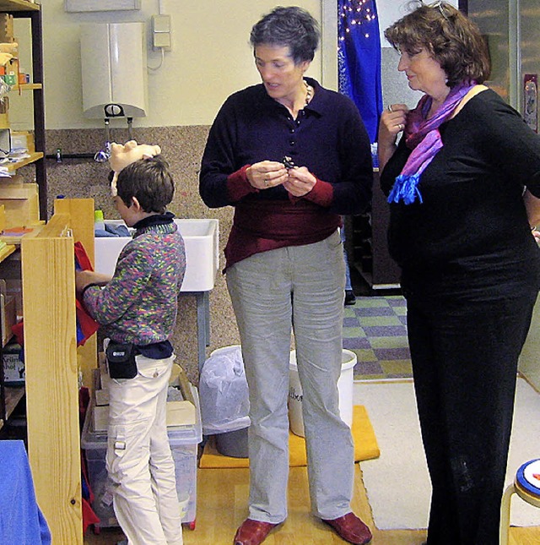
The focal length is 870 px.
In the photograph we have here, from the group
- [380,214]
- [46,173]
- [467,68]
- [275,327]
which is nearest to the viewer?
[467,68]

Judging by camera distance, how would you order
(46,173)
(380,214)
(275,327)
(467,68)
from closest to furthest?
1. (467,68)
2. (275,327)
3. (46,173)
4. (380,214)

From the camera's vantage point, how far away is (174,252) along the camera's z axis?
2246 millimetres

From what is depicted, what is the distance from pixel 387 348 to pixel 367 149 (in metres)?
2.28

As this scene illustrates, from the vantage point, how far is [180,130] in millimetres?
3369

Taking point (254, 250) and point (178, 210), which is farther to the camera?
point (178, 210)

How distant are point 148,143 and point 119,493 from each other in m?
1.53

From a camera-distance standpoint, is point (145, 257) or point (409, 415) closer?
point (145, 257)

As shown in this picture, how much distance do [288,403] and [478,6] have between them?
7.06 ft

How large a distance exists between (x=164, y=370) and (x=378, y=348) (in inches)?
92.3

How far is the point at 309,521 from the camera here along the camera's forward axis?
2662 millimetres

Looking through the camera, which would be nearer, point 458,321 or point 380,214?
point 458,321

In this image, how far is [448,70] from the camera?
6.66 feet

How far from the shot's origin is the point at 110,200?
3.38m

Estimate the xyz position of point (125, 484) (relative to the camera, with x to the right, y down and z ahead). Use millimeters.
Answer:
(-381, 558, 2289)

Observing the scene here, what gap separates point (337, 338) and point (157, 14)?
1.54m

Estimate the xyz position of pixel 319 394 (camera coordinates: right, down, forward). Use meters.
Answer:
(0.14, 0.35, 2.49)

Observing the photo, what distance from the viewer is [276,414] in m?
2.52

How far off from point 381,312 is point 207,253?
2.49 m

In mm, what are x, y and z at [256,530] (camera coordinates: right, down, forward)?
(-38, 755, 2547)

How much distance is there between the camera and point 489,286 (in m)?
2.04

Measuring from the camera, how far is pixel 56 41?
10.8 ft

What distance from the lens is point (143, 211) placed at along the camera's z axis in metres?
2.25
